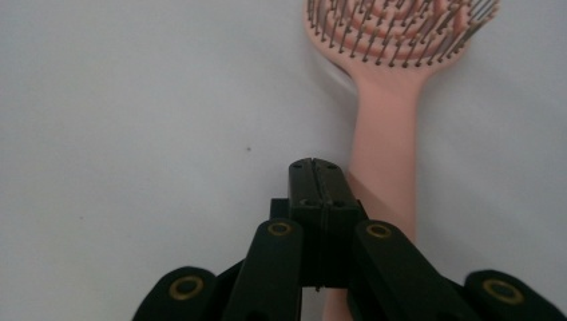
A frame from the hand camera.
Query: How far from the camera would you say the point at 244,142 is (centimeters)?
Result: 12.5 cm
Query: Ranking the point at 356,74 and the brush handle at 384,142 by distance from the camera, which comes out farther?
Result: The point at 356,74
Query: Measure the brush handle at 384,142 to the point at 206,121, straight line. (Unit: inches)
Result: 3.0 in
